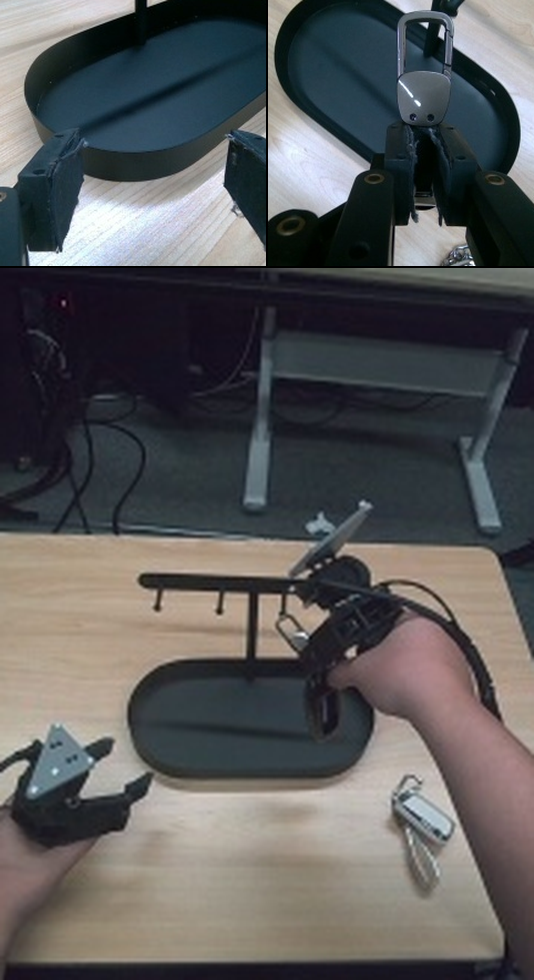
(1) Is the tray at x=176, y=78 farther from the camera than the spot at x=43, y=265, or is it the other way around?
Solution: the tray at x=176, y=78
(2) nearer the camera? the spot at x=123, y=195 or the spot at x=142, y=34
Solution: the spot at x=123, y=195
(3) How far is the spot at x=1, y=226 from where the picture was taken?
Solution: 0.063 m
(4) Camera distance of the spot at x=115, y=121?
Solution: 0.203 m
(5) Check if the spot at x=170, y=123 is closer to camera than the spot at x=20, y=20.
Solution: yes
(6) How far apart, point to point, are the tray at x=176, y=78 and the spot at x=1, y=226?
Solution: 0.206 m
